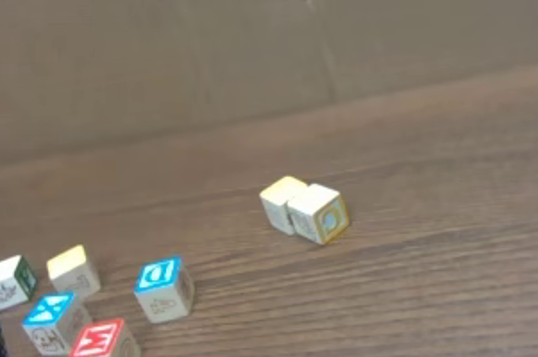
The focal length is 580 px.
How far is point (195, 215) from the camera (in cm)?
52.3
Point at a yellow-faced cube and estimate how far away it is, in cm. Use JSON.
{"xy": [317, 209], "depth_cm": 41.4}
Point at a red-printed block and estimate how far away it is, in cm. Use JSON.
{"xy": [95, 343], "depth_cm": 35.8}
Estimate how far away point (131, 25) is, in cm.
67.3
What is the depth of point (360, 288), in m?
0.373
